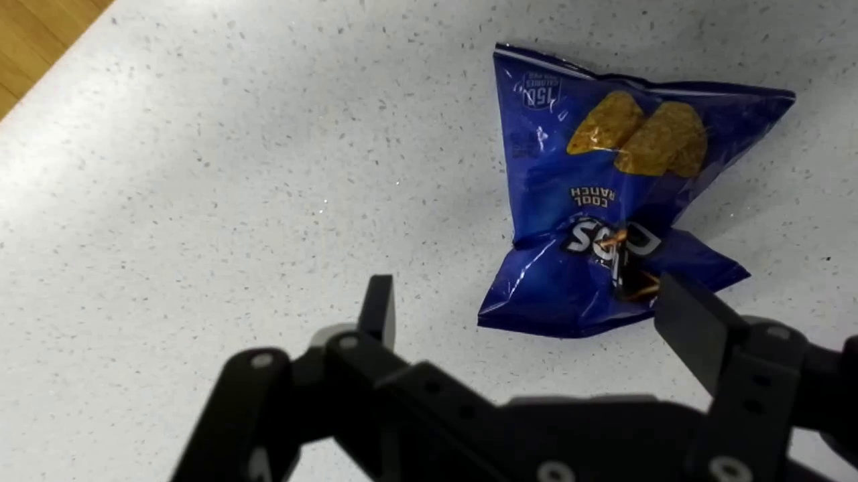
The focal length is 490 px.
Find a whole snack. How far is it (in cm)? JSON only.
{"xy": [621, 142], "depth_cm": 20.5}
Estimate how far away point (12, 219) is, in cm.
27.3
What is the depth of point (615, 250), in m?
0.23
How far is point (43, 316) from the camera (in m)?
0.30
